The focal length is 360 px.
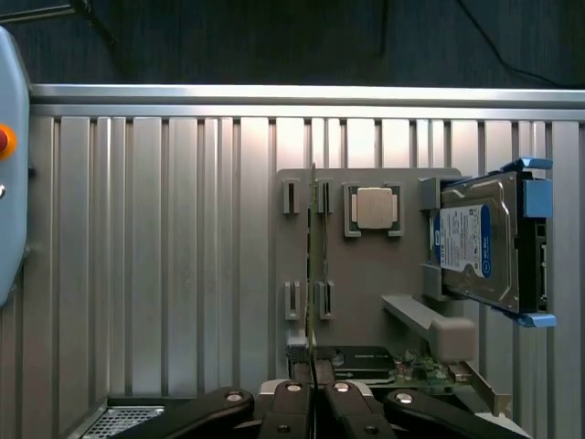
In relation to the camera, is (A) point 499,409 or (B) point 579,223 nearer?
(A) point 499,409

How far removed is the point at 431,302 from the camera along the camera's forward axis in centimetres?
39.6

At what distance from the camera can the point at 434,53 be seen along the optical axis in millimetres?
1297

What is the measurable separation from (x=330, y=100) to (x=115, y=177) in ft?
0.838

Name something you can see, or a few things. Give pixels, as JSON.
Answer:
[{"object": "ram", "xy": [311, 275]}]

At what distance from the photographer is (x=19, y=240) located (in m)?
0.361

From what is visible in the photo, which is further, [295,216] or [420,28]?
[420,28]

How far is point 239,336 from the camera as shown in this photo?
39.6 cm

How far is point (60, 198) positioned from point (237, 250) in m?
0.204

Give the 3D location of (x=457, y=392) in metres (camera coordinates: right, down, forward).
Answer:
(0.181, 0.185, 0.390)

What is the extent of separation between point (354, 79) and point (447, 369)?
1.144 m

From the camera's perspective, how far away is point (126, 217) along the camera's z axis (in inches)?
15.62

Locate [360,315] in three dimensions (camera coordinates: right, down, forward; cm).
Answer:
(7.5, 10.1, 39.4)

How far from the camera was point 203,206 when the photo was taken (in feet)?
1.310

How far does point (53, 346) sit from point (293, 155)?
0.338m

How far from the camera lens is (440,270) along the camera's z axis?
36.2cm

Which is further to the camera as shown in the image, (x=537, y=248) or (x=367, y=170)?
(x=367, y=170)

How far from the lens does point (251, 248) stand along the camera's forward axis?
398 mm
